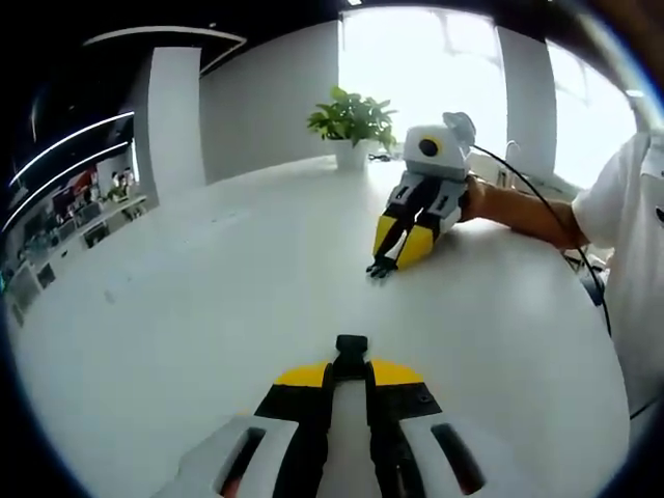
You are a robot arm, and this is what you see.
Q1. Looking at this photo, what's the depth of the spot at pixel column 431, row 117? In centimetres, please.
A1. 169

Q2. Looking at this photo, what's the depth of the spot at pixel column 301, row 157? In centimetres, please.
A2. 221

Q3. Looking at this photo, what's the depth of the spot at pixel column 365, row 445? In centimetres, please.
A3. 8

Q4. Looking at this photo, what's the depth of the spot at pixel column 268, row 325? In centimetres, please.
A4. 16

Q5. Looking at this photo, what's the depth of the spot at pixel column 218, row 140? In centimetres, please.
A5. 206

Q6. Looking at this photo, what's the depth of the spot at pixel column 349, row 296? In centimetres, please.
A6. 19

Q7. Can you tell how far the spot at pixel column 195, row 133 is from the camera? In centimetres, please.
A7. 177

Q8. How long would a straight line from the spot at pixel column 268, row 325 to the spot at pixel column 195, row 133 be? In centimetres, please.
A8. 273

